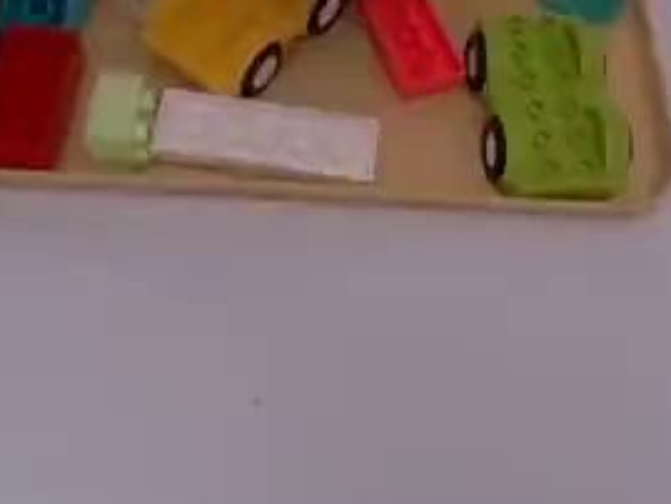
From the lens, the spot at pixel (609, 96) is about 44.4 centimeters away.
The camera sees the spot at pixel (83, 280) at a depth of 40.0 centimeters.
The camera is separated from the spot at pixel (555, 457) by 38.4 centimeters.
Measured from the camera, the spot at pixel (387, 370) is 39.4 centimeters away.
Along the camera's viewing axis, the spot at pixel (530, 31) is 44.6 centimeters out.
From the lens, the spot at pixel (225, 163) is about 41.6 centimeters away.
